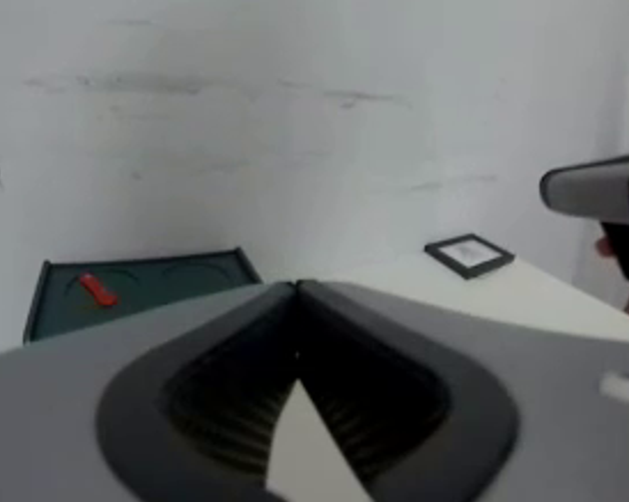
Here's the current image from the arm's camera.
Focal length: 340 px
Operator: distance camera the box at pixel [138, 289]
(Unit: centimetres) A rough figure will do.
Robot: 37 centimetres
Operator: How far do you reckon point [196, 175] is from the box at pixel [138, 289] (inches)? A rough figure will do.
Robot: 6 inches
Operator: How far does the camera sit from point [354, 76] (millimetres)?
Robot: 439 millimetres
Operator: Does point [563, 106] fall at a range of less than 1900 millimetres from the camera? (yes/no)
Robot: yes
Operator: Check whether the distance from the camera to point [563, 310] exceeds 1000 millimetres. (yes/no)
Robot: no
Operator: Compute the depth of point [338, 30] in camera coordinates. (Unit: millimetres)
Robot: 394 millimetres
